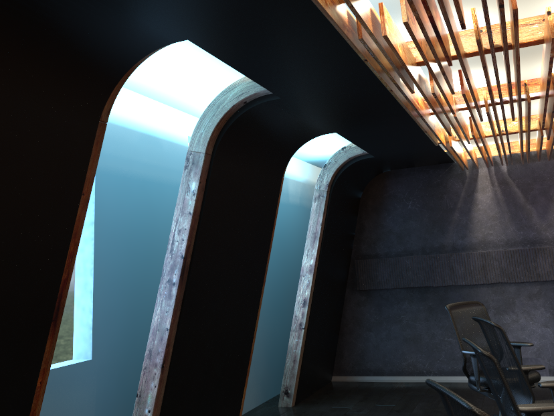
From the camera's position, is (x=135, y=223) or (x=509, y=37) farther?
(x=135, y=223)

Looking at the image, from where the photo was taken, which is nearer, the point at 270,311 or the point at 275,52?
the point at 275,52

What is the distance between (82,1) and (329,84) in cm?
216

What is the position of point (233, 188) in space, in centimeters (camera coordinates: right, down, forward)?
(-39, -18, 540)

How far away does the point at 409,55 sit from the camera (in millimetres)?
3940

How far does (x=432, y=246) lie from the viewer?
8.96 metres

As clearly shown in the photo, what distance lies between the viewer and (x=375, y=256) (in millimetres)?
9287

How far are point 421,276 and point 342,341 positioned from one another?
5.18ft

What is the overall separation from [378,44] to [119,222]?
3321 millimetres

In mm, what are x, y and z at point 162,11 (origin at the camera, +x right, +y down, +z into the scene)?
(-610, -1032, 2987)

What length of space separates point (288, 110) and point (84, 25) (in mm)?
2416

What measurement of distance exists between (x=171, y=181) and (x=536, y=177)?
5252 mm

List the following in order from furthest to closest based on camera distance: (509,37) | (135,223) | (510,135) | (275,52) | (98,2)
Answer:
1. (510,135)
2. (135,223)
3. (509,37)
4. (275,52)
5. (98,2)

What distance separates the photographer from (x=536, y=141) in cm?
769

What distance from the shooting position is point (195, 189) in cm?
489

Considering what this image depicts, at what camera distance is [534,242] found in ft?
27.7

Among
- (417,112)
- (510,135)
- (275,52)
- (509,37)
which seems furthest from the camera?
(510,135)

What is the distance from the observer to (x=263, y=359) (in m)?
8.41

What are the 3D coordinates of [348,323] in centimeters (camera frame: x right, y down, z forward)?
(110, 173, 939)

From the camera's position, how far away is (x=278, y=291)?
908cm

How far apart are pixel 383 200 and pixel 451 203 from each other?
1.04 metres

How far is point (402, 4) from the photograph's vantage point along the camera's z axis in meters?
3.05

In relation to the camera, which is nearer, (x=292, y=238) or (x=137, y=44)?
(x=137, y=44)
